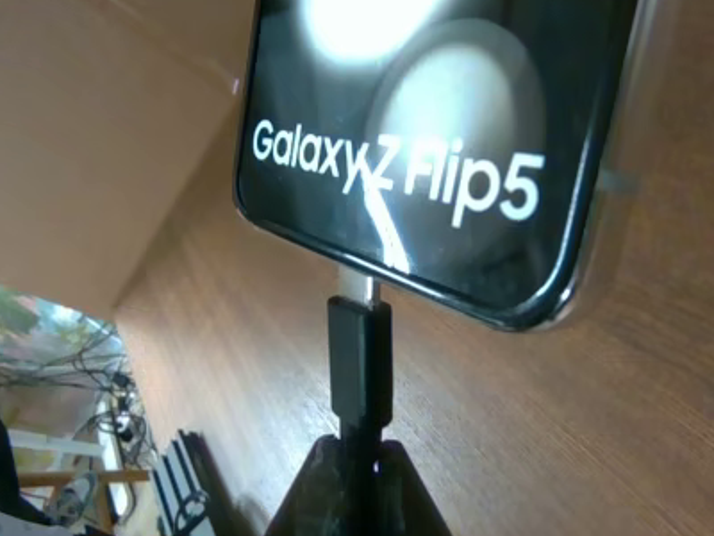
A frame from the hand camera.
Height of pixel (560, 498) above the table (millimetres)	0
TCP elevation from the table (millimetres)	260
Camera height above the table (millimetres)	335
